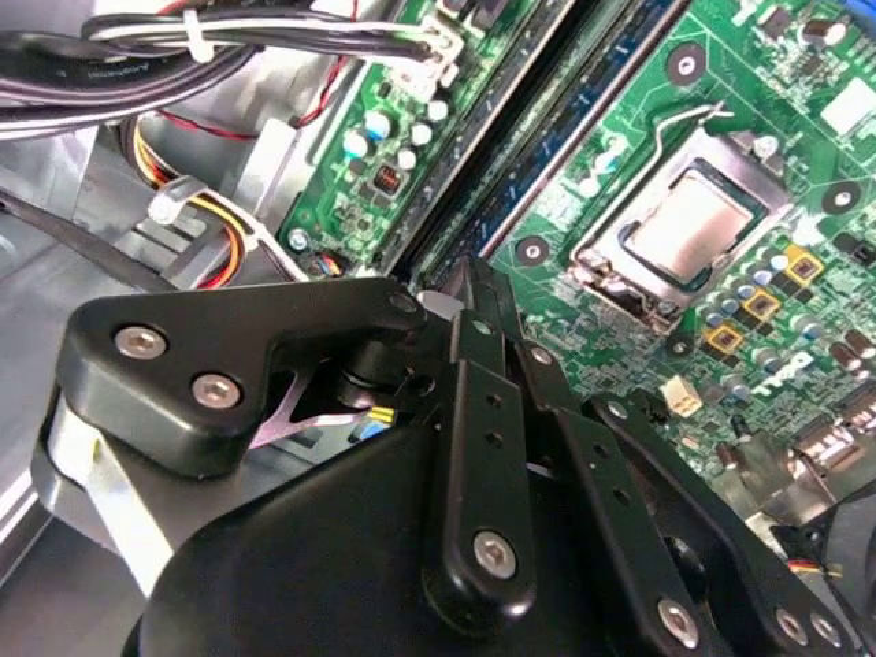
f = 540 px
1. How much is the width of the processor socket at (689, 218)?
approximately 6.7 centimetres
